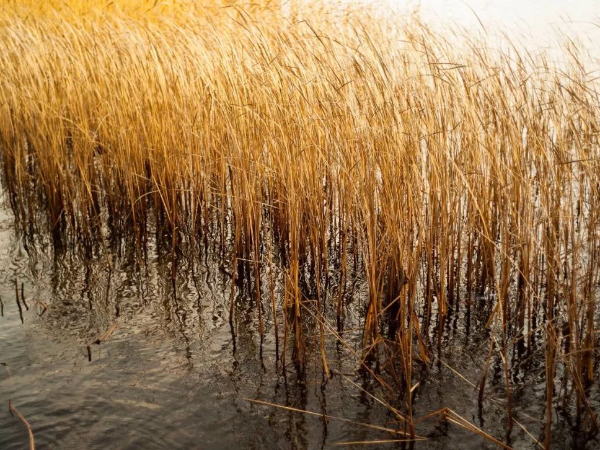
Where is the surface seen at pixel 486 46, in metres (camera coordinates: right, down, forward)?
(1.05, -1.00, 3.48)

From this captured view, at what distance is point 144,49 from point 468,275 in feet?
8.32

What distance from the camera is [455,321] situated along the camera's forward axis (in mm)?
2806

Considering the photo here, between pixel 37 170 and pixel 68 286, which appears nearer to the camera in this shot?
pixel 68 286

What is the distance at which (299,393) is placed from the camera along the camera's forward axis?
2315mm

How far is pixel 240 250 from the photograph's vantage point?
3348 millimetres

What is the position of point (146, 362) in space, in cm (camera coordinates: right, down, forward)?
(-63, 57, 255)

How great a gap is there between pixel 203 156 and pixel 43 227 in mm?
1470

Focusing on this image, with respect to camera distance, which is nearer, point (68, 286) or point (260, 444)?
point (260, 444)

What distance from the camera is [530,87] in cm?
304

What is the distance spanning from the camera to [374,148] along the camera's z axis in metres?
2.47

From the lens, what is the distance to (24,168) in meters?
4.11

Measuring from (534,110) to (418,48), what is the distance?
1.08m

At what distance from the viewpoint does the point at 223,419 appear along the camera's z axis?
219 centimetres

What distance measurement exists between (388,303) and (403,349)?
66 centimetres

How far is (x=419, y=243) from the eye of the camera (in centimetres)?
237

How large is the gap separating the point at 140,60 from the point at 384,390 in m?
2.74

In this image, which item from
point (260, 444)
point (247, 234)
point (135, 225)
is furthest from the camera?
point (135, 225)

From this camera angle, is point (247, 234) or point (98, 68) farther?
point (98, 68)

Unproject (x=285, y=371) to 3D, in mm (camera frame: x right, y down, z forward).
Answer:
(-57, 575, 2431)

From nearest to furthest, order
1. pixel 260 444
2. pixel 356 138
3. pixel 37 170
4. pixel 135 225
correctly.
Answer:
pixel 260 444 → pixel 356 138 → pixel 135 225 → pixel 37 170

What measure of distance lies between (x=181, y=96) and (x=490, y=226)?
1.82 meters

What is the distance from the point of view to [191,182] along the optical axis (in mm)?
3643
